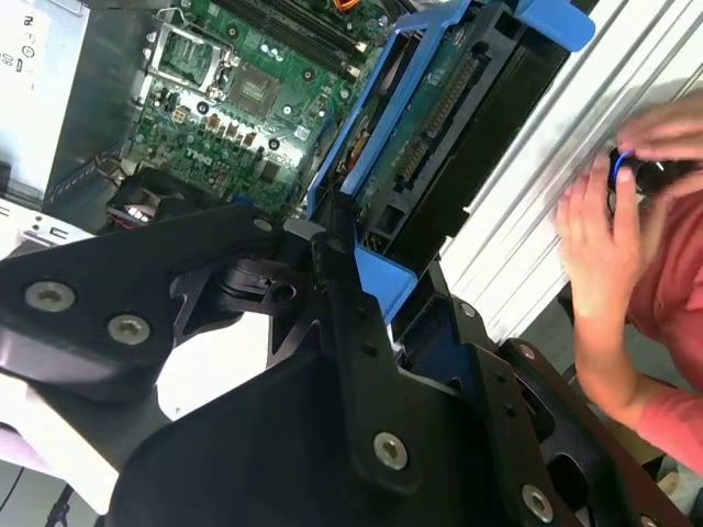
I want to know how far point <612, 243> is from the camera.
47.5 centimeters or so.
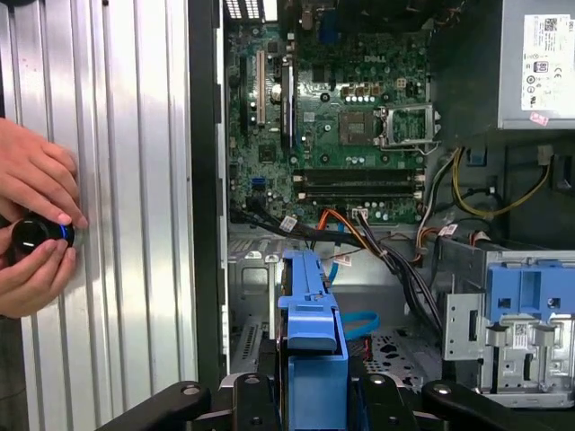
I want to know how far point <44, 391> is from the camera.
48.9 centimeters or so.
